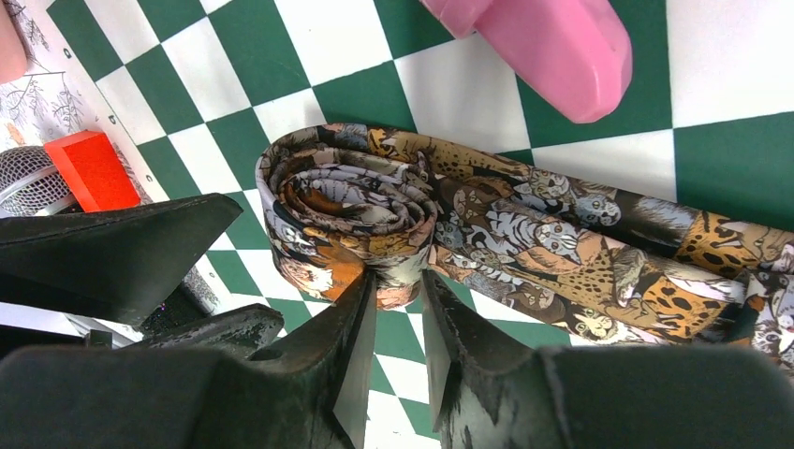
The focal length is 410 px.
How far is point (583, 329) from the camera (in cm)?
14.4
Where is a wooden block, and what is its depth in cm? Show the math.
Pixel: (80, 153)
Endpoints: (68, 186), (118, 160)
Span in pixels = √((118 − 68)² + (186 − 160)²) = 56 px
Physical span ≈ 3.4 cm
Distance from the camera = focal length × physical span / span in pixels = 410 × 3.4 / 56 = 24.9 cm
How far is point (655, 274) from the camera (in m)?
0.112
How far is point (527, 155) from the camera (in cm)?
12.7
